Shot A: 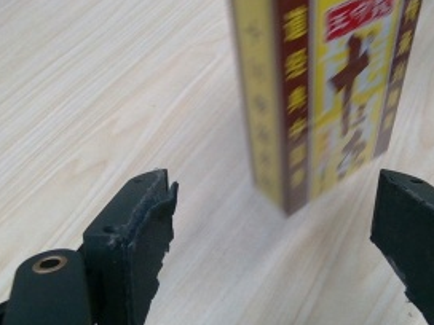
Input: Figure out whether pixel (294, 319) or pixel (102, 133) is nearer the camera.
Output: pixel (294, 319)
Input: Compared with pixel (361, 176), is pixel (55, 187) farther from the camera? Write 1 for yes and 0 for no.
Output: 1
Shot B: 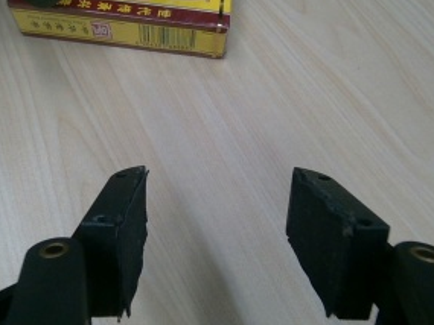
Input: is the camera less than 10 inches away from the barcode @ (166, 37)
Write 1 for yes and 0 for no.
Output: 1
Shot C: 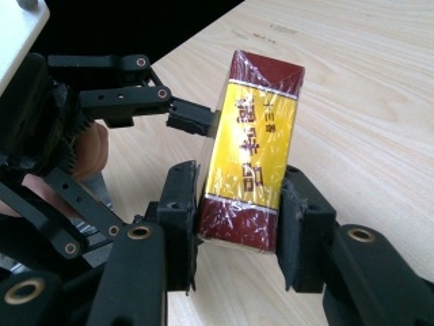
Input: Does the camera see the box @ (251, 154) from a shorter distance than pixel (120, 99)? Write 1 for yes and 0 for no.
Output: 1
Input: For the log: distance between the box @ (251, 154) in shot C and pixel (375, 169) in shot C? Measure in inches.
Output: 6.2
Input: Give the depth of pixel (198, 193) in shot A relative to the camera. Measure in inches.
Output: 7.8
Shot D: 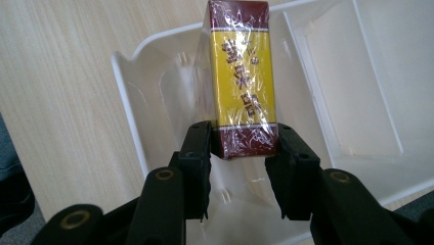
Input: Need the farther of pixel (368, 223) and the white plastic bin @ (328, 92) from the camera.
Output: white plastic bin @ (328, 92)
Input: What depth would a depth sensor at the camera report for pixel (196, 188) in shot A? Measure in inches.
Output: 7.9
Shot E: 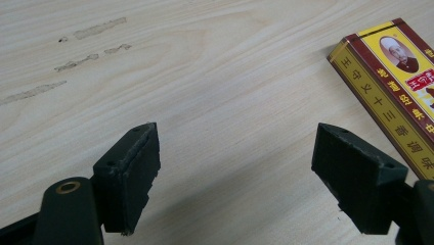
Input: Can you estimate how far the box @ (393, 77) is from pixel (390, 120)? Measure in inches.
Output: 1.1
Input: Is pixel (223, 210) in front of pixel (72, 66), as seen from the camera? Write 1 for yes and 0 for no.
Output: 1
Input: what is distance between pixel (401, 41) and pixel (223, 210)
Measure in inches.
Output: 6.7
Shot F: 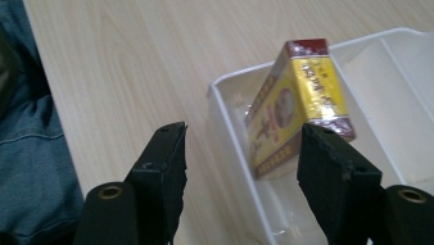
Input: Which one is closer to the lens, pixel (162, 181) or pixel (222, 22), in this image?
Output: pixel (162, 181)
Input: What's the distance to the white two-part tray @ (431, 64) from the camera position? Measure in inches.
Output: 10.7
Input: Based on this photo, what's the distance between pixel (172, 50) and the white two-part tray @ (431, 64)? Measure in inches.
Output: 10.0
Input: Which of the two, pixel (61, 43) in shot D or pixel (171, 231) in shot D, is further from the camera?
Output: pixel (61, 43) in shot D
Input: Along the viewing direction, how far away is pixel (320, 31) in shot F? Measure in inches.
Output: 12.5
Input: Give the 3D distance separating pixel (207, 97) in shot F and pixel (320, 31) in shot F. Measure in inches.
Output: 6.2
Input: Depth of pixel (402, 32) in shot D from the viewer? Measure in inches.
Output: 7.6
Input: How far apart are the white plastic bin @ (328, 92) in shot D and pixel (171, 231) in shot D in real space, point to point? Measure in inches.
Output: 8.5
